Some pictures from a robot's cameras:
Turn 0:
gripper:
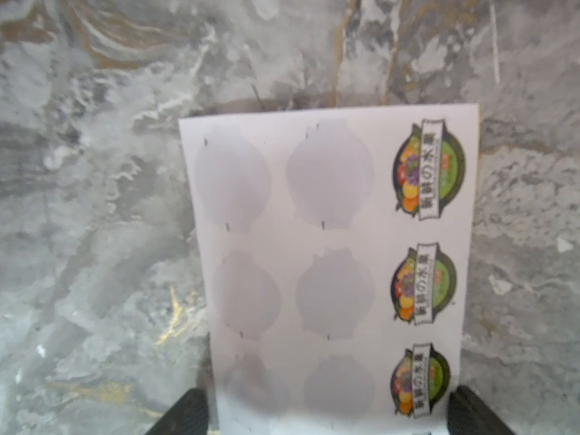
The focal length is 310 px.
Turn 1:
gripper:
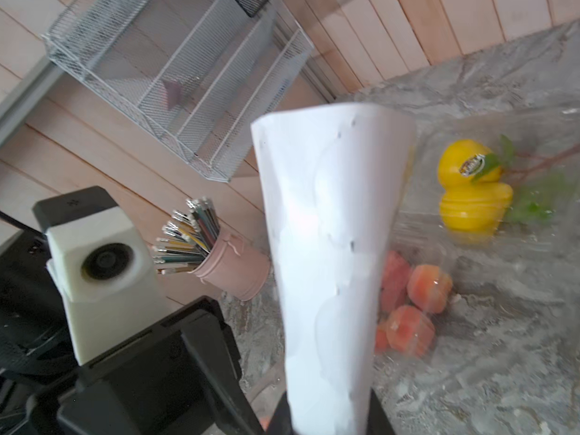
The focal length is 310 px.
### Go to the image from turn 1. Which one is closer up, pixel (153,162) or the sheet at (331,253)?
The sheet at (331,253)

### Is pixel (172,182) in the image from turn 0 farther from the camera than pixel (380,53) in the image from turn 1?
No

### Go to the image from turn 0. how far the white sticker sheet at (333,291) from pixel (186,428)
About 51 mm

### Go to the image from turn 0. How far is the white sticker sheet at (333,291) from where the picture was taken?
About 86 mm

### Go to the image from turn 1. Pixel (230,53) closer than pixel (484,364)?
No

